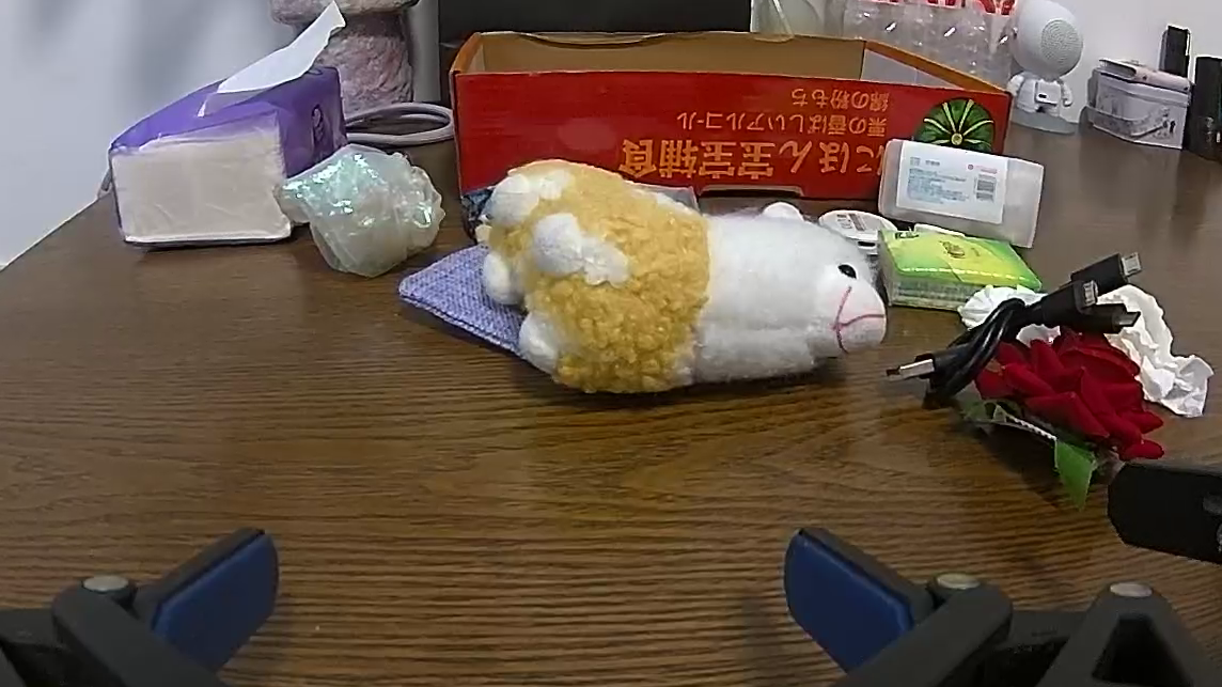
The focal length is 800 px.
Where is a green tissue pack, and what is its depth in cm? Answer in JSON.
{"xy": [926, 270], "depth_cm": 29.4}
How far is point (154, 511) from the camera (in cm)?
20.7
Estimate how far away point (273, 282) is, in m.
0.348
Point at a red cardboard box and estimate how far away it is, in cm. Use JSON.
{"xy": [707, 111], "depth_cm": 40.4}
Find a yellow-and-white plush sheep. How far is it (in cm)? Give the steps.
Location: (642, 294)
Opposite edges: (660, 389), (695, 212)
Apparent size = √((695 - 660)² + (389 - 212)²) = 180 px
Real size ≈ 5.3 cm
Depth = focal length · real size / apparent size = 800 · 5.3 / 180 = 23.6 cm
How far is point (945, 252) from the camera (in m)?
0.304
